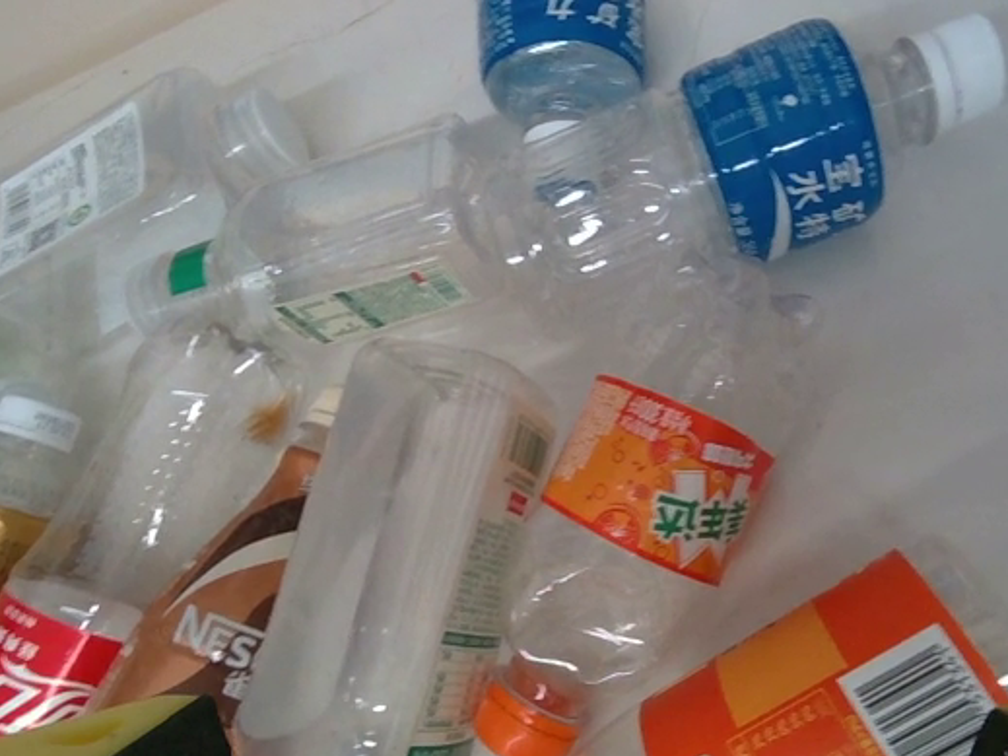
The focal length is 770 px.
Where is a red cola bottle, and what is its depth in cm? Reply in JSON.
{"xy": [28, 663], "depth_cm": 24.5}
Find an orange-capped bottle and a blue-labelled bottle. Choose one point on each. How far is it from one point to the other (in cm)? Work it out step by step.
Orange-capped bottle: pixel (649, 496), depth ≈ 20.0 cm
Blue-labelled bottle: pixel (785, 137), depth ≈ 21.6 cm
Offset in the image plane ≈ 10.9 cm
Depth offset = 21.6 - 20.0 = 1.6 cm
Distance = √(offset in the image plane² + depth offset²) = √(10.9² + 1.6²) = 11.0 cm
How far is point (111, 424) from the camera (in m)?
0.289
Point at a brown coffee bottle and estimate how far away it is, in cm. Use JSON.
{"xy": [224, 622], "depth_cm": 23.3}
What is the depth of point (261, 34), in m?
0.415
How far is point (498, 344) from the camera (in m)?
0.295
